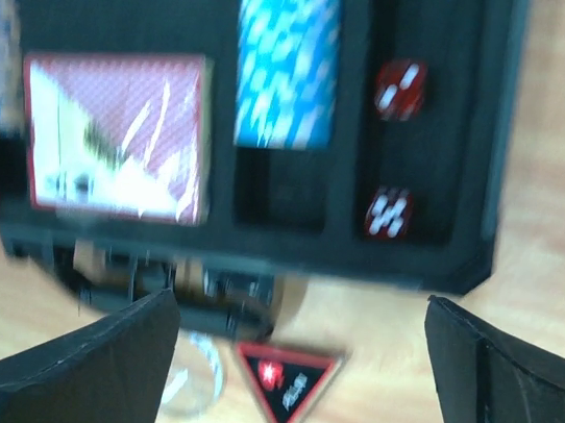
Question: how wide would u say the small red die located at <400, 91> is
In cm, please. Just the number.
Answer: 2

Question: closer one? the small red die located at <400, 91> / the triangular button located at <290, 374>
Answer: small red die

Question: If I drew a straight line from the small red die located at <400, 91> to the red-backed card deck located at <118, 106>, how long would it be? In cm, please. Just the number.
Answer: 12

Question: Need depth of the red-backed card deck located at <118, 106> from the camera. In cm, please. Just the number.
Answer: 19

